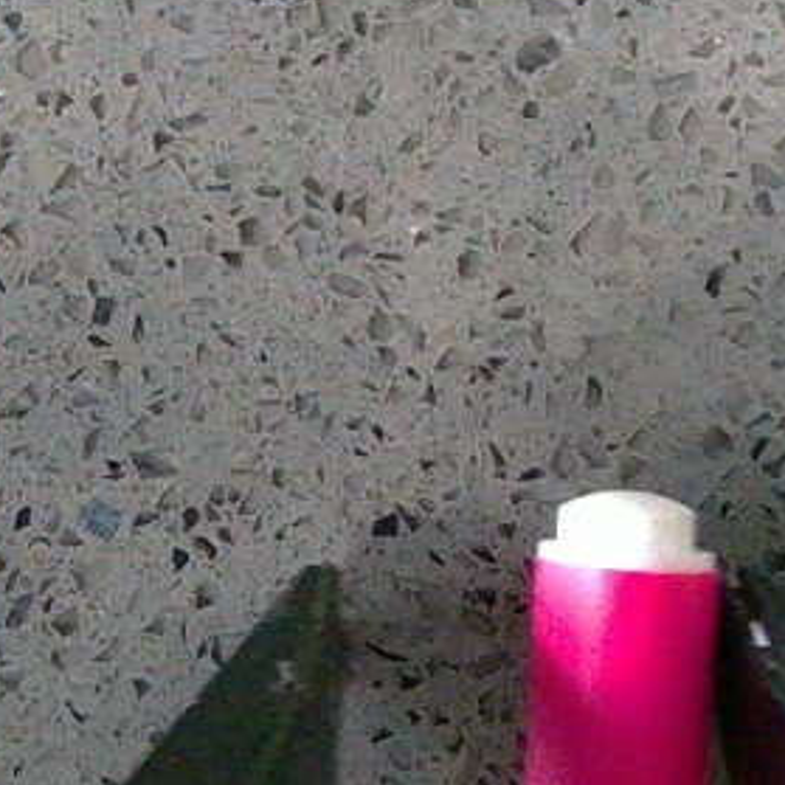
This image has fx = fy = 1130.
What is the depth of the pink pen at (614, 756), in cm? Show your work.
Real span ~ 1.4 cm
Opposite edges: (528, 752), (708, 761)
Apparent span = sqrt((708 - 528)**2 + (761 - 752)**2) = 180 px
Depth = focal length * real span / apparent span = 1130 * 1.4 / 180 = 8.8 cm
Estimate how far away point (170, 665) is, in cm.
10.5
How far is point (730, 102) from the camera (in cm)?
10.8
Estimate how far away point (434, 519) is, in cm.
10.6
